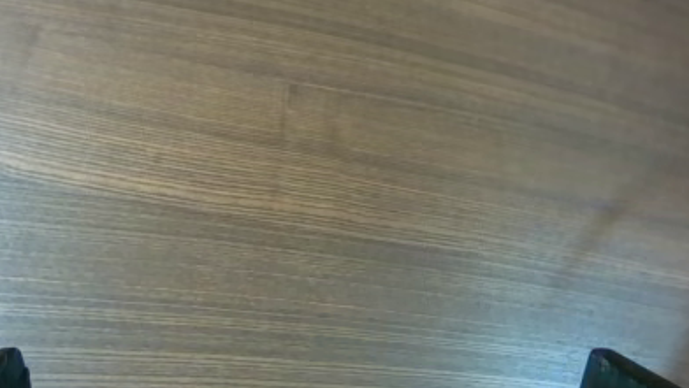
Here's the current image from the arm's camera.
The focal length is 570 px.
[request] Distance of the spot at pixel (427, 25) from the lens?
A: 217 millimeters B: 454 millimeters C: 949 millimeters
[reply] B
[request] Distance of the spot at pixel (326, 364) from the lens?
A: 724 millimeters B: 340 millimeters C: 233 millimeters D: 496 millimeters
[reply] B
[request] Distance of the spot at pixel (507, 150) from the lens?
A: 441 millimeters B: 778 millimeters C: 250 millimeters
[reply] A
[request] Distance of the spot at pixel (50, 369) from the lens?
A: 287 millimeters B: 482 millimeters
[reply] A
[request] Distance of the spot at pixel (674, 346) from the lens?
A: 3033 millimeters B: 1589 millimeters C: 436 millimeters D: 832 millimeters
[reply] C
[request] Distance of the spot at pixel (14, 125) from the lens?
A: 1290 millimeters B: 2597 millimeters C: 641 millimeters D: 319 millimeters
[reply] D
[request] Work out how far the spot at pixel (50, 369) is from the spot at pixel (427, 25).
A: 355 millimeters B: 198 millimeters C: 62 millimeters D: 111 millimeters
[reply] A
